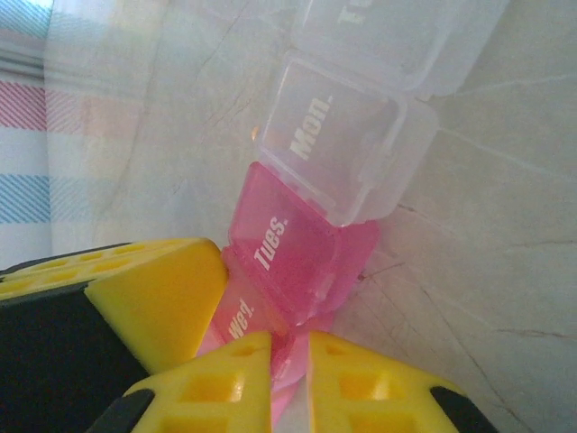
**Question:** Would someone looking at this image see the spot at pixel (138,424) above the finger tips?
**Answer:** No.

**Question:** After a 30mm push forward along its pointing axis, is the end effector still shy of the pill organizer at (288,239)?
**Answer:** No.

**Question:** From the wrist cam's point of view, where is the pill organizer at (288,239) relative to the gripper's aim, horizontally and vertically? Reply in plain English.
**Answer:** The offset is 0mm to the left and 25mm up.

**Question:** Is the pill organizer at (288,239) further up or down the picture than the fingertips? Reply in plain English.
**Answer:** In the picture, the pill organizer at (288,239) appears further up.

